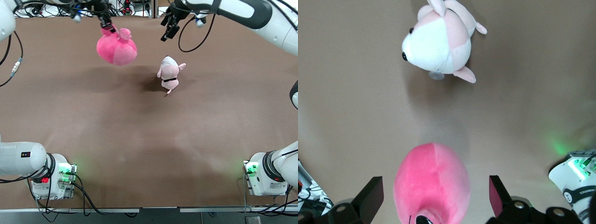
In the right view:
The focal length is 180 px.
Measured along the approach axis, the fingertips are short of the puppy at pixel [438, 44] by 12.4 cm.
